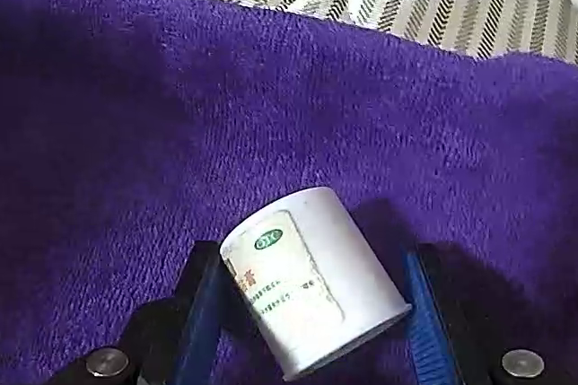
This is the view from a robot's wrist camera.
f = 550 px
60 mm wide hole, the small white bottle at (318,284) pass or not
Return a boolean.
true

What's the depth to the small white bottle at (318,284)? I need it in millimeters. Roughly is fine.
98

